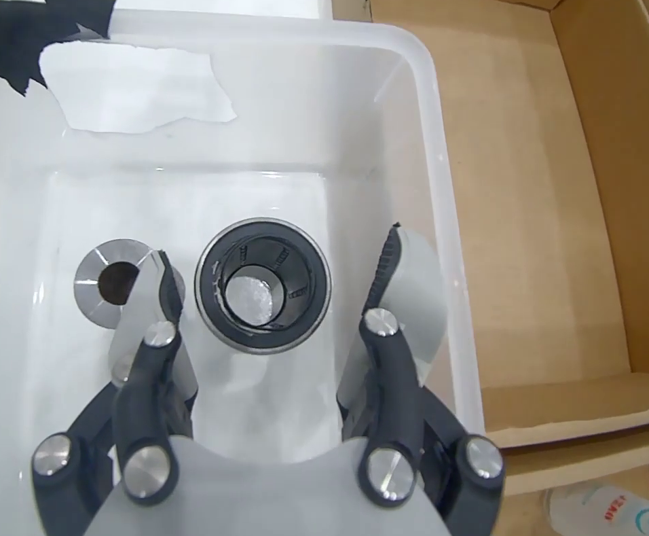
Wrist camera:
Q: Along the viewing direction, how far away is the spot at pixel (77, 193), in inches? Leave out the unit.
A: 6.7
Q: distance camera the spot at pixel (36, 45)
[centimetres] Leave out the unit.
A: 9.4
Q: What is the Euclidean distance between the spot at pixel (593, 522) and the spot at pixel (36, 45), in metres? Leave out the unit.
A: 0.337
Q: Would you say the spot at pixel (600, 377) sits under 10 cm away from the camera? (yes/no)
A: No
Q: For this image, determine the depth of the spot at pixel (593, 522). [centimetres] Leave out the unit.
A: 17.9
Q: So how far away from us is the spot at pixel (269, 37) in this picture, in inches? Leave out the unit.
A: 4.3
